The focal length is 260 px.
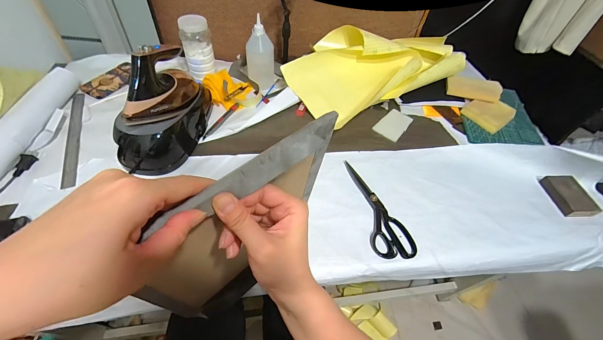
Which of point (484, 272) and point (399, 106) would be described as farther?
point (399, 106)

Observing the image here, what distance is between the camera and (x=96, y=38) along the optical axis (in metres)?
0.805

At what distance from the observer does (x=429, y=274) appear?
52.2cm

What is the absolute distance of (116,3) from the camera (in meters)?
0.738

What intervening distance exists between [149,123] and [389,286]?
1148 millimetres

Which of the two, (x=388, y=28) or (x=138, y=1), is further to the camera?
(x=388, y=28)

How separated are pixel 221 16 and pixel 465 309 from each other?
58.74 inches

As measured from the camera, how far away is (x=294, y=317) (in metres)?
0.259

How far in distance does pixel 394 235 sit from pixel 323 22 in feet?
2.245

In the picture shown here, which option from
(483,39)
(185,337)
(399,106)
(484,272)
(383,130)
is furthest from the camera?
(483,39)

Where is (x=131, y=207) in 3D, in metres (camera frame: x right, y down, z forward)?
(-0.098, 0.021, 0.151)

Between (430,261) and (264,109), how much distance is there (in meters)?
0.535

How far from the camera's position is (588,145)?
3.671 ft

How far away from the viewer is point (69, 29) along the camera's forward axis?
791 mm

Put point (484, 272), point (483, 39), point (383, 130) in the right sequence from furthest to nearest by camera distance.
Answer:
point (483, 39) > point (383, 130) > point (484, 272)

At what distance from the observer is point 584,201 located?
0.589 metres

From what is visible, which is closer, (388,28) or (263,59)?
(263,59)

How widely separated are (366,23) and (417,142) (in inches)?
17.18

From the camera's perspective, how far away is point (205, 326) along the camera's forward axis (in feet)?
1.585

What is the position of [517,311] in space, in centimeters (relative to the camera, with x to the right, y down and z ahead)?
(93.3, 61.1, 113.7)

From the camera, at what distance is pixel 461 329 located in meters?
1.071

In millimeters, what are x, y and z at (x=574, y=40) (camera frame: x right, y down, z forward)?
(892, -422, 857)

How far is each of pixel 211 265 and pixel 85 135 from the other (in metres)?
0.555
